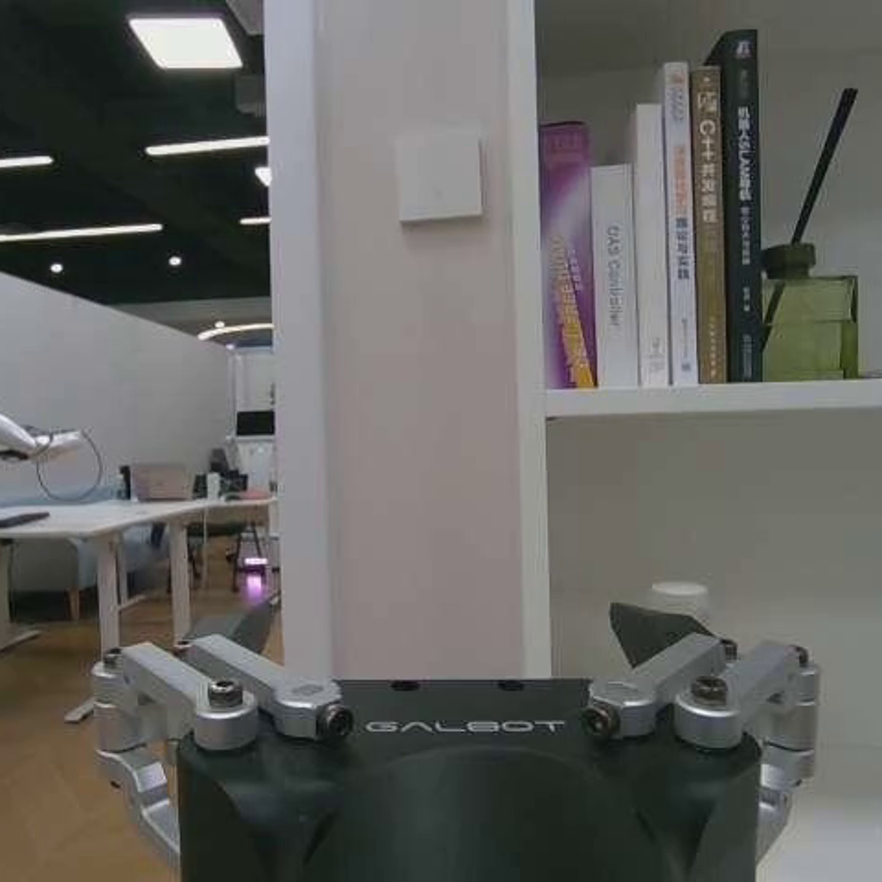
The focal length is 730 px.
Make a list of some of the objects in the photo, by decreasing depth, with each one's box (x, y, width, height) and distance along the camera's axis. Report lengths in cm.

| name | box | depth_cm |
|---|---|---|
| white wall switch | [395, 129, 88, 95] | 73.2 |
| black stick | [763, 88, 95, 263] | 58.7 |
| green glass bottle | [763, 243, 97, 139] | 57.2 |
| book | [538, 123, 57, 265] | 53.9 |
| book | [592, 164, 47, 224] | 53.7 |
| book | [627, 103, 42, 285] | 52.5 |
| book | [656, 62, 42, 324] | 52.2 |
| book | [691, 66, 37, 318] | 52.0 |
| book | [707, 29, 56, 353] | 51.6 |

